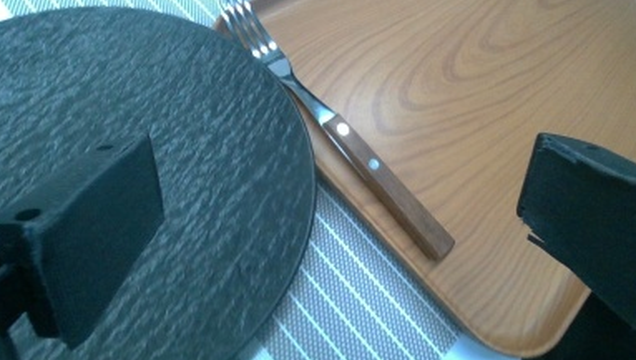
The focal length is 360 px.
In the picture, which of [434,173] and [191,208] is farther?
[434,173]

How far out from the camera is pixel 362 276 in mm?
188

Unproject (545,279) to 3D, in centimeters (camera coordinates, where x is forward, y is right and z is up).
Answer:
(20.3, 12.9, -5.6)

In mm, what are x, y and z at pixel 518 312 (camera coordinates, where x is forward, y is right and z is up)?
(192, 108, -71)

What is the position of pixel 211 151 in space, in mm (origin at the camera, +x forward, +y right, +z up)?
(186, -55, 15)

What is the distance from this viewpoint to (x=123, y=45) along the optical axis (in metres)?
0.202

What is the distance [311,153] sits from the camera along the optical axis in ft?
0.617

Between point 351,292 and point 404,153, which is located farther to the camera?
point 404,153

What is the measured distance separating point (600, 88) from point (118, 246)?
34.1 centimetres

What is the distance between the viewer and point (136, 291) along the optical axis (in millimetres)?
153

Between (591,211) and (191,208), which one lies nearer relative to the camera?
(591,211)

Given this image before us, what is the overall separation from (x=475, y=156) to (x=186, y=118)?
176 millimetres

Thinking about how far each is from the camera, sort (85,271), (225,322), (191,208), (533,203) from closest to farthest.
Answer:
(85,271)
(533,203)
(225,322)
(191,208)

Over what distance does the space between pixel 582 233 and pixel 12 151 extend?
0.224m

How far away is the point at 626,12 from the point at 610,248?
1.253ft

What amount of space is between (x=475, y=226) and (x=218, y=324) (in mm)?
149

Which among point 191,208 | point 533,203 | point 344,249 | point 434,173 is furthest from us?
point 434,173

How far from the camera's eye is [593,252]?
0.238ft

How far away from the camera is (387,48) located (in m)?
0.255

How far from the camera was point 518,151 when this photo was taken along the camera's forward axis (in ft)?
0.779

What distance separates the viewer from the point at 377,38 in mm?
258

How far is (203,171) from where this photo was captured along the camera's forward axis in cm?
18.1

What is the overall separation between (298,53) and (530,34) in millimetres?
195
